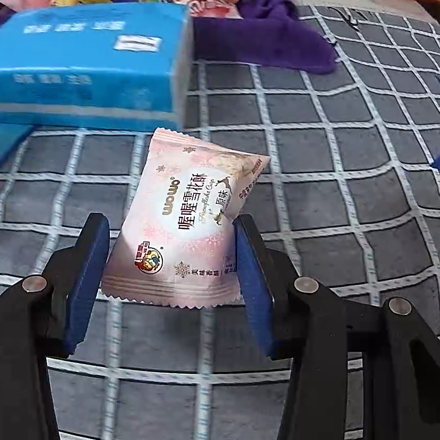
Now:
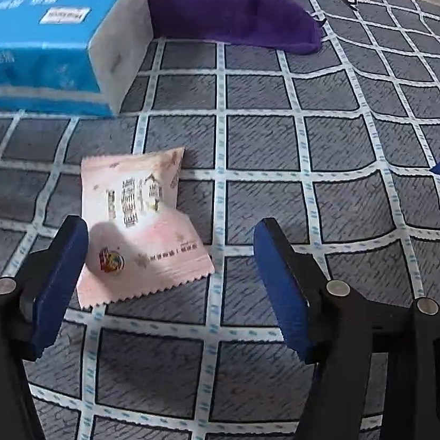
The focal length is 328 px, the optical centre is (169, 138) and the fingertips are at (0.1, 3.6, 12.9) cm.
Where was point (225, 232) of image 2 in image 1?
[289, 221]
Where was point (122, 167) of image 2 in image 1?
[206, 176]
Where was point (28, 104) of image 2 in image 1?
[89, 122]
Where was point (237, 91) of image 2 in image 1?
[276, 107]
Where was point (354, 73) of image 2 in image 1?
[366, 90]
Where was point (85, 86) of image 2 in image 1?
[159, 106]
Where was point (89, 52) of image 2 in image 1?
[170, 78]
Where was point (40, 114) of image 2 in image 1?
[103, 131]
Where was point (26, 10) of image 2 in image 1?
[92, 35]
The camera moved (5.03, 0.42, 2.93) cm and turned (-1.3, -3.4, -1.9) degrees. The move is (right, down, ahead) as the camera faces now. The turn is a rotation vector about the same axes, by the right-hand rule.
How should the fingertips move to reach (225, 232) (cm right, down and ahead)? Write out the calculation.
In image 1: (289, 221)
Lens distortion: too large to triangulate
Depth by eye ~ 13.4 cm
Right of the camera ~ 2.4 cm
Down from the camera ~ 4.0 cm
From the fingertips = (right, down, depth) - fingertips = (2.4, 4.0, 13.4) - (0.1, 3.6, 12.9) = (2.3, 0.4, 0.5) cm
Would the fingertips close on that exact spot? maybe
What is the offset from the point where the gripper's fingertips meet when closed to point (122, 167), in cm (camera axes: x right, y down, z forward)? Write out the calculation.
In image 1: (206, 176)
Lens distortion: small
Without the rotation = (206, 176) rotated by (1.3, 3.4, 1.9) degrees = (225, 170)
Parallax in x = 225 - 122 = 103 px
Pixels from centre = 225 - 169 = 56 px
Depth = (focal length * move right - pixels from centre * move ahead) / parallax = (328 * 5.03 - 56 * 2.93) / 103 = (1649.84 - 164.08) / 103 = 1485.76 / 103 = 14.4 cm
Right of the camera = (x - centre x) * depth / focal length = (122 - 169) * 14.4 / 328 = -2.1 cm
Down from the camera = (y - centre y) * depth / focal length = (167 - 138) * 14.4 / 328 = 1.3 cm
From the fingertips = (right, down, depth) - fingertips = (-2.1, 1.3, 14.4) - (0.1, 3.6, 12.9) = (-2.2, -2.3, 1.5) cm
Would the fingertips close on that exact spot? no
